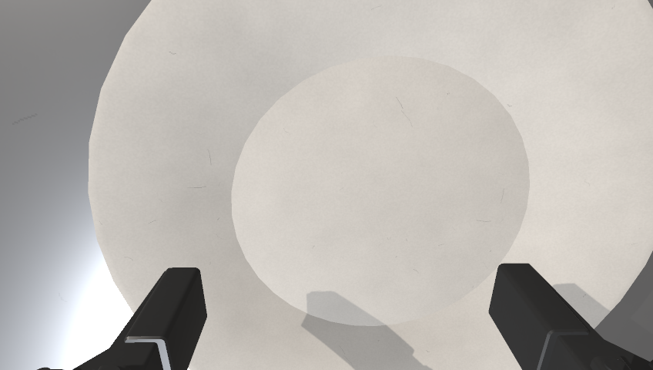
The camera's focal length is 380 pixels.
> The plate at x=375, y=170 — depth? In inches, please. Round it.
6
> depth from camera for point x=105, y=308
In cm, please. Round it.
17
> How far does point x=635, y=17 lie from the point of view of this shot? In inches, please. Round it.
4
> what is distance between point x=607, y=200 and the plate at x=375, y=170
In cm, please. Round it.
9
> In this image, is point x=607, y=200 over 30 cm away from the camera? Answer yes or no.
no
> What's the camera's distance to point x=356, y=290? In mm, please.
170
